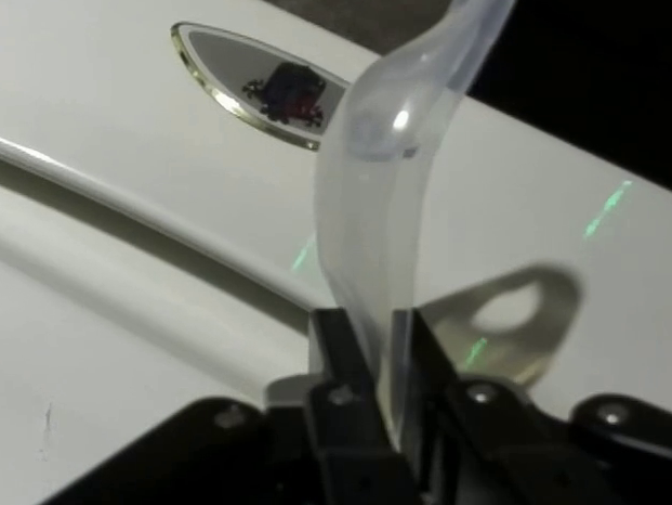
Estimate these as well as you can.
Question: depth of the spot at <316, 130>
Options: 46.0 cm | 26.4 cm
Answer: 26.4 cm

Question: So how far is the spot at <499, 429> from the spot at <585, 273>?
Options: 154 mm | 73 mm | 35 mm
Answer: 154 mm

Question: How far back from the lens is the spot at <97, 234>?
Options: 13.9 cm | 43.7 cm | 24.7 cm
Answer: 24.7 cm

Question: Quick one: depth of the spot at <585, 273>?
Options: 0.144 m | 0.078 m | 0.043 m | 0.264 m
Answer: 0.264 m

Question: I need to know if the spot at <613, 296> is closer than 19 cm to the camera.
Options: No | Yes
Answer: No

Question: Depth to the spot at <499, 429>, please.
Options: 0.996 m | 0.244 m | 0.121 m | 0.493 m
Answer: 0.121 m

